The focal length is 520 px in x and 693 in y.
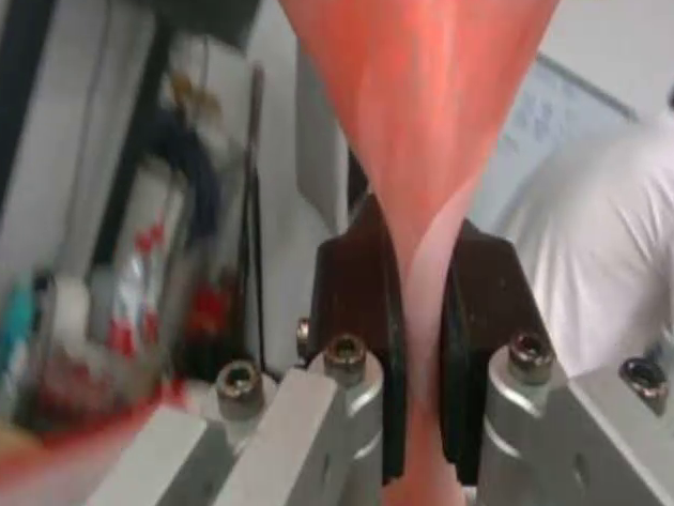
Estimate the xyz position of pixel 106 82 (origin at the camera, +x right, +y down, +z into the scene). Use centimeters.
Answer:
(-44.6, -24.8, 102.9)

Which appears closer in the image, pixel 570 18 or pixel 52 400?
pixel 52 400

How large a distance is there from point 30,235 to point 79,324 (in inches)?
6.64

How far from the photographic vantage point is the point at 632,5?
237.9cm

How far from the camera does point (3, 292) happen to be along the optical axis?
934mm

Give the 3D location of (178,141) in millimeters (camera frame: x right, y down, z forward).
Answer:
(-462, -243, 1546)

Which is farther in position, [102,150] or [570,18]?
[570,18]

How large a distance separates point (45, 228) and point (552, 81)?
2186 mm

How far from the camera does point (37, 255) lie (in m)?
1.008

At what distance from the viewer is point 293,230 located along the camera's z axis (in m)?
2.572

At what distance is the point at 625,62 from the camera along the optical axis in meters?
2.417

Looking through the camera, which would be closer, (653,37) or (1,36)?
(1,36)

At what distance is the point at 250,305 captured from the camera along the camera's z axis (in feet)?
7.397

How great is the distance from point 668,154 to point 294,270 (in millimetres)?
1922

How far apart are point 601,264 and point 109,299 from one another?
955 millimetres

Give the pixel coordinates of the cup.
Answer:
[419,63]

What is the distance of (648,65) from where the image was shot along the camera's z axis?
2.412 metres

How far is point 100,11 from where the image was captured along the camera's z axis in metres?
0.922
